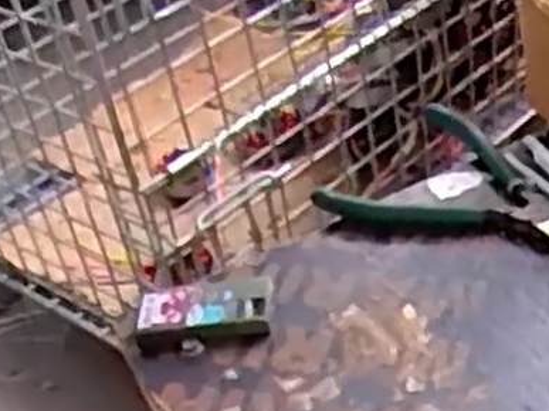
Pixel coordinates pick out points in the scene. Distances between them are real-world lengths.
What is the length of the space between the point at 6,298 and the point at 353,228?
1.038 metres

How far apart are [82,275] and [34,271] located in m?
0.066

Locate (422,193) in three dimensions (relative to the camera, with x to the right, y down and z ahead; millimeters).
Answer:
(83, -7, 618)

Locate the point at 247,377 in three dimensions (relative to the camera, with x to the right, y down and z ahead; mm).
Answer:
(-13, 82, 527)

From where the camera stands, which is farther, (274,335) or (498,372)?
(274,335)

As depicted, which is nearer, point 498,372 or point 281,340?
point 498,372

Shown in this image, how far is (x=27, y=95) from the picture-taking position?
4.288 ft

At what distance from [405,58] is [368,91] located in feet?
0.218

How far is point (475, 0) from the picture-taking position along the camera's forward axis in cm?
133.6

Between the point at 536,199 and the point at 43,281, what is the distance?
89.9cm

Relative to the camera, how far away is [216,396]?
20.65 inches

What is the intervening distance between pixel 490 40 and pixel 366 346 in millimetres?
911

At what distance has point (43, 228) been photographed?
1352 mm

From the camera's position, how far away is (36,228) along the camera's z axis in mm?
1361

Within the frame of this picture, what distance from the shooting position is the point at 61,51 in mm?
1255

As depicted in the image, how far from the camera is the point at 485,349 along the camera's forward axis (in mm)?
514

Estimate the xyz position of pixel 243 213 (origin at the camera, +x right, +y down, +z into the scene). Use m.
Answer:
(-0.031, 0.008, 1.146)

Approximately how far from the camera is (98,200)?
1.282 meters

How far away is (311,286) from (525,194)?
5.01 inches

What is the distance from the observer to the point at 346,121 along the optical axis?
1.348m
